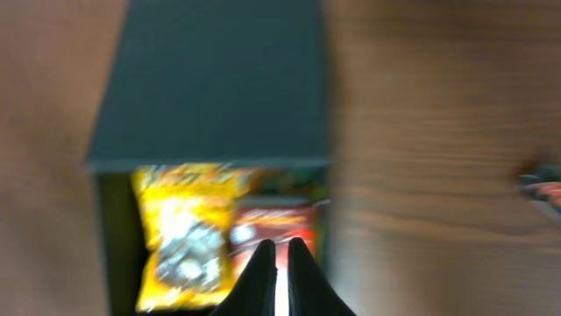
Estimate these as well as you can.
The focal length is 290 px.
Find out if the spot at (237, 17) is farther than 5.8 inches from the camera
Yes

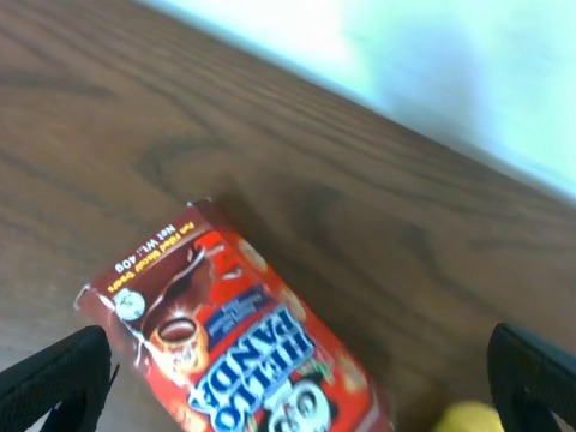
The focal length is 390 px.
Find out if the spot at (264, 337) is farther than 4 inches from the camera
Yes

